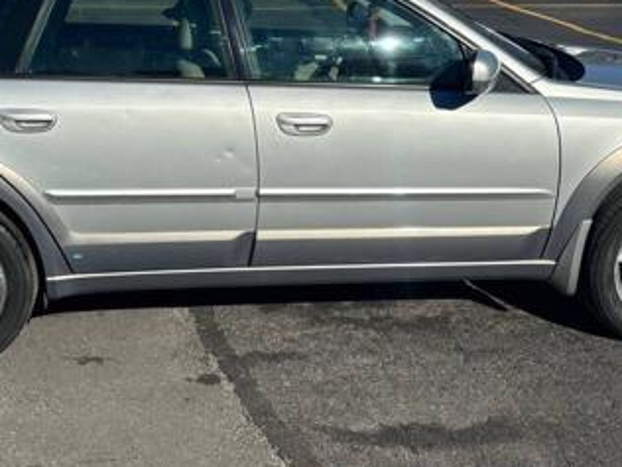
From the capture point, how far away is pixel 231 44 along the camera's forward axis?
12.6 feet

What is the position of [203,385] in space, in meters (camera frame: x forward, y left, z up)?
(3.77, 0.41, -0.57)

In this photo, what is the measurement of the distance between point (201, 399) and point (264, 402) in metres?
0.23

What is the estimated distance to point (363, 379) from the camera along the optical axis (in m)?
3.87

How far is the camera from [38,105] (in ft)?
11.8

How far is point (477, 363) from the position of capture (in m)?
4.05

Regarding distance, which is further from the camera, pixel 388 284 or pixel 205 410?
pixel 388 284

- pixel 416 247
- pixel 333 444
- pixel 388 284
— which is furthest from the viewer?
pixel 388 284

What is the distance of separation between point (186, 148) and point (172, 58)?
0.38m

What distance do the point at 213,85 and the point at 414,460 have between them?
5.05 feet

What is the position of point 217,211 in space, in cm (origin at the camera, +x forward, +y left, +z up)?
(384, 36, 8)

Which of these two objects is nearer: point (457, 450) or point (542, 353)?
point (457, 450)

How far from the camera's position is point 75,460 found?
128 inches

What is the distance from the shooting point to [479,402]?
3.74 meters

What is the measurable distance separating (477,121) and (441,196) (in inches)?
12.8

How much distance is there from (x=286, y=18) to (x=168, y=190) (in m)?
0.87

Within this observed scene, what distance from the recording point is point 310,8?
3.99 metres

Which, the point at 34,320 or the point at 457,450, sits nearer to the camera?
the point at 457,450

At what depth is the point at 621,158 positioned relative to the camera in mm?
4048

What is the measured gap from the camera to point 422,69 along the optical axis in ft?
13.1

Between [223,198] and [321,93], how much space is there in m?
0.56

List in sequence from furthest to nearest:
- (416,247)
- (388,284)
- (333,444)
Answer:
(388,284) → (416,247) → (333,444)

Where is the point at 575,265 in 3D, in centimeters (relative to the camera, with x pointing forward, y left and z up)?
(419, -108, -12)
